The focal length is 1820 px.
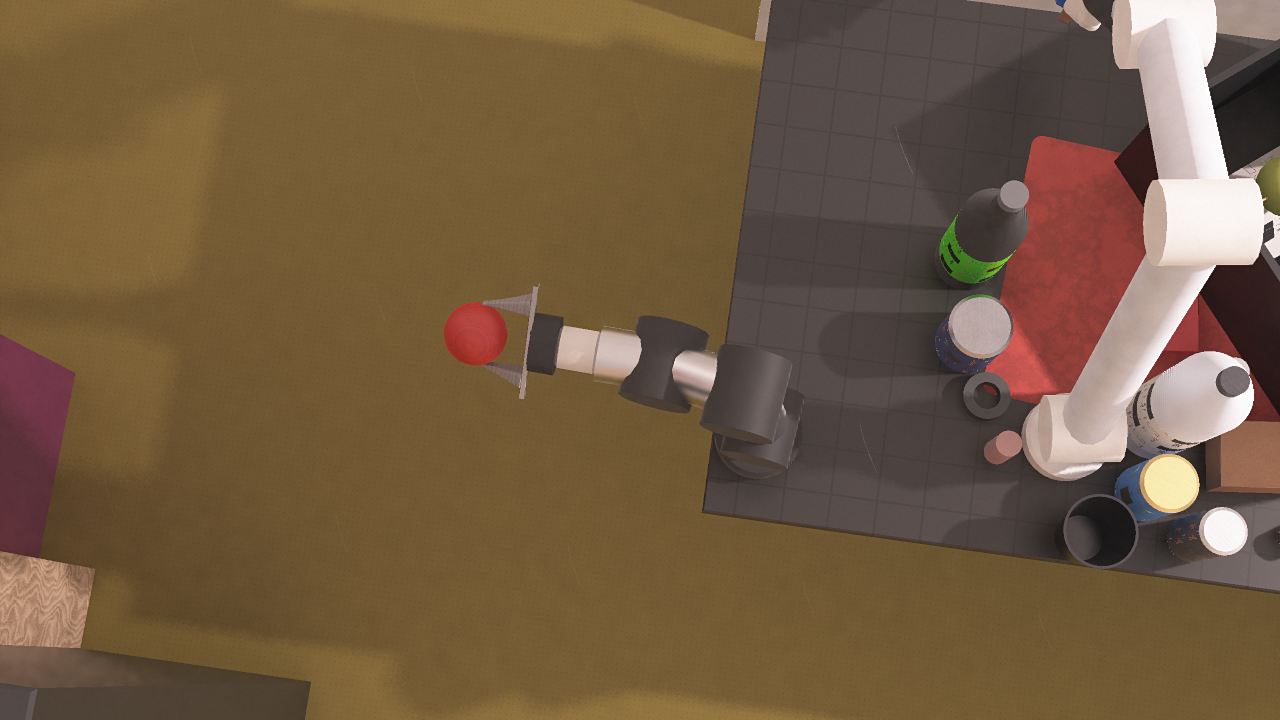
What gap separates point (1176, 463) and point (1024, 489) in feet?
0.623

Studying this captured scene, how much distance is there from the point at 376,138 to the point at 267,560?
675mm

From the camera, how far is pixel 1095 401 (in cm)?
191.6

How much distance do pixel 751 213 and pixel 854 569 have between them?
749mm

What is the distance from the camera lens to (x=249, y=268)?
281.6cm

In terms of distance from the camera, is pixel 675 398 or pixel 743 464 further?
pixel 743 464

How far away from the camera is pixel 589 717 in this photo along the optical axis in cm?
269.5

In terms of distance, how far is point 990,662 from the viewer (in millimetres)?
2703

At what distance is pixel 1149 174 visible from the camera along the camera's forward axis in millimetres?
2122

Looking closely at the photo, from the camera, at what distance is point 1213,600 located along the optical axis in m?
2.716

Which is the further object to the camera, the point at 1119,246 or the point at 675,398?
the point at 1119,246

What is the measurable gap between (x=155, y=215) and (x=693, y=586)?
3.325 ft

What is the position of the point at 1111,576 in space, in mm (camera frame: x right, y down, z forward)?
(706, 324, 2723)

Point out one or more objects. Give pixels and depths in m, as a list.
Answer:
- can (1207, 535): 1.991 m
- bottle (1188, 405): 1.899 m

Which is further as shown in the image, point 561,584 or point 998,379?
point 561,584

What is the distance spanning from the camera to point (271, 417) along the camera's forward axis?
2776 millimetres

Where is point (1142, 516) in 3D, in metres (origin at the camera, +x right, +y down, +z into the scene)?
(0.576, 0.179, 2.084)

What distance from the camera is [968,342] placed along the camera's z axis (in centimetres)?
205.4
